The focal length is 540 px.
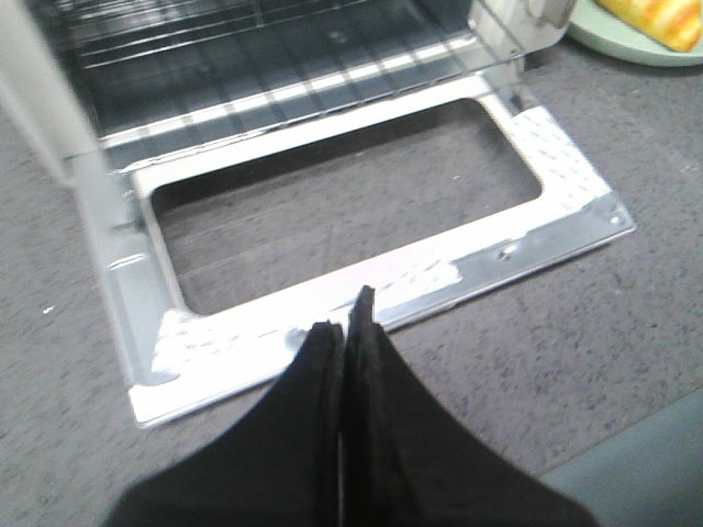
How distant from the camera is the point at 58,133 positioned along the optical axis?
28.6cm

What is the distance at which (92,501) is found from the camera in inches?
9.96

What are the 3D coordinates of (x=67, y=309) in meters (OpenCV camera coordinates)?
(-0.159, 0.039, 0.303)

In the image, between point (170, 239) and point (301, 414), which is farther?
point (170, 239)

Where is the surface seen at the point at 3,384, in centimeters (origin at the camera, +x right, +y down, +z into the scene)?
(-17.9, 7.5, 27.9)

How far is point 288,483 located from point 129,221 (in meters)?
0.259

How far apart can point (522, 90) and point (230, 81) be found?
0.190 meters

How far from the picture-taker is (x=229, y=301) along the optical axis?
31.0 centimetres

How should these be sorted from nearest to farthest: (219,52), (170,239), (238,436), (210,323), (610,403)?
(238,436) < (210,323) < (610,403) < (170,239) < (219,52)

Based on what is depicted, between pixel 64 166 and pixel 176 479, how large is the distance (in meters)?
0.289

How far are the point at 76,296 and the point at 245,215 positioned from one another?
0.106 meters

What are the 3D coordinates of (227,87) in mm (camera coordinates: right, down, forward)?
(-78, -95, 340)

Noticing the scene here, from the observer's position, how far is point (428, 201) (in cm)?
35.5

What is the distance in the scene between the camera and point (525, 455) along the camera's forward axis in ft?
0.896

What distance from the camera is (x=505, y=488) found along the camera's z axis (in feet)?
0.202

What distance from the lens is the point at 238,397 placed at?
0.282m

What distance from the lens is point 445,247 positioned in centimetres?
29.7

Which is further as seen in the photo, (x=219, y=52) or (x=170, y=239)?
(x=219, y=52)

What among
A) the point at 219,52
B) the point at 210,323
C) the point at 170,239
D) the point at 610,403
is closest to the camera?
the point at 210,323

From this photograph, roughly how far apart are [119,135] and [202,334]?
0.443ft

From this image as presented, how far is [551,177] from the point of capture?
12.79 inches

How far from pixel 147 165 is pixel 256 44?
4.58 inches
